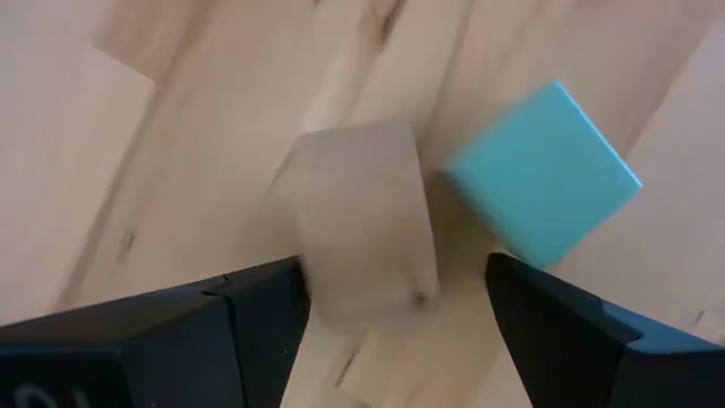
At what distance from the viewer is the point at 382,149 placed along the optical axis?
0.093 meters

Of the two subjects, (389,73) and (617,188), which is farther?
(389,73)

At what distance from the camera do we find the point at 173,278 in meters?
0.114

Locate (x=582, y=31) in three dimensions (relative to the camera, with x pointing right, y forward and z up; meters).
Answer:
(0.060, 0.100, 0.049)

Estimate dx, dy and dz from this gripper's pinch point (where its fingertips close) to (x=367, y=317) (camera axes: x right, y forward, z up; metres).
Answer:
(-0.010, -0.010, -0.011)

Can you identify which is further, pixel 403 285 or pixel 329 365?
pixel 329 365

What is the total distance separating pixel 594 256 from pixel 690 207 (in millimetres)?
30

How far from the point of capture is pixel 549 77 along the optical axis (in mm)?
102

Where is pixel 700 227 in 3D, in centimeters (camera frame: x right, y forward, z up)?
(9.5, 10.3, -0.6)

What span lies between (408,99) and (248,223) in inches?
2.35

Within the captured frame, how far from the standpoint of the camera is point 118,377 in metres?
0.036

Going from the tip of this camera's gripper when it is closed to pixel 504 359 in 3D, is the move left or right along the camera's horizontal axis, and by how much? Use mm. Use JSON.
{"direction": "right", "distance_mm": 32}

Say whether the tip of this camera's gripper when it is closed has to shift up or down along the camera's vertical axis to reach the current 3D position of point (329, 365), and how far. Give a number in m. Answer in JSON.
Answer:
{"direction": "down", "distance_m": 0.030}

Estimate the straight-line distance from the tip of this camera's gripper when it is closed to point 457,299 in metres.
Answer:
0.019

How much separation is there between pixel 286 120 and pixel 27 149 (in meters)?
0.082

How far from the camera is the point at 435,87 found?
0.104m

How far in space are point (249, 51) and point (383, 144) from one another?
4.9 cm

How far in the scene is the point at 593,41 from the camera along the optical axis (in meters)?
0.100

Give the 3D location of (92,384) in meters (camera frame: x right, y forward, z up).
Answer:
(-0.027, 0.036, -0.017)

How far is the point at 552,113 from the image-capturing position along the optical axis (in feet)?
0.247

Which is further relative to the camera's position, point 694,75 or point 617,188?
point 694,75

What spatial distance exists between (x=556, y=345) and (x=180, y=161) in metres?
0.109

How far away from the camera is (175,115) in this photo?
10.9 cm

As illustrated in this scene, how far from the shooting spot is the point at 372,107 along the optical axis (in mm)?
105

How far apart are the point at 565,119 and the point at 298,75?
71 mm
